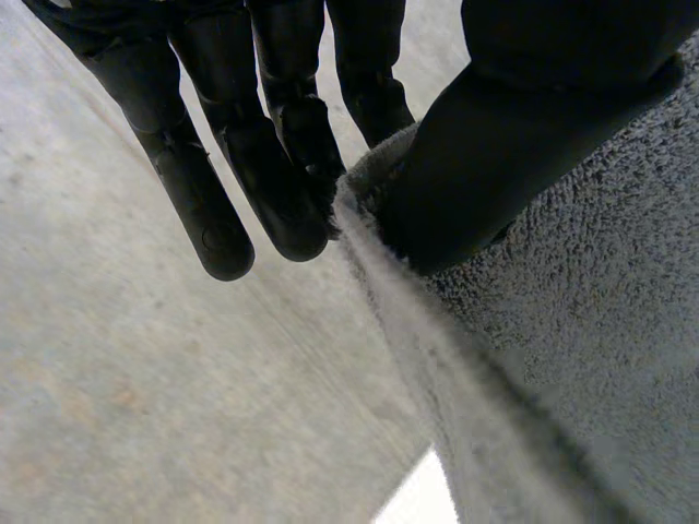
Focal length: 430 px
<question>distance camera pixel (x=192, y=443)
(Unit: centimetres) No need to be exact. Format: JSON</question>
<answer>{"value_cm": 64}</answer>
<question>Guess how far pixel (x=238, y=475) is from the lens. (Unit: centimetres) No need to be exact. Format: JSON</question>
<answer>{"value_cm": 65}</answer>
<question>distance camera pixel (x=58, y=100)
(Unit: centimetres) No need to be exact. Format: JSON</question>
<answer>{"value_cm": 69}</answer>
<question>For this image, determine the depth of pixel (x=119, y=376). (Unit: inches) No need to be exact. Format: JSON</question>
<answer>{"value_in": 25}</answer>
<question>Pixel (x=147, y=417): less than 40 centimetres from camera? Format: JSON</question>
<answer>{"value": false}</answer>
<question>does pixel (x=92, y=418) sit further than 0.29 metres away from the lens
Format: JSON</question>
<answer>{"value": true}</answer>
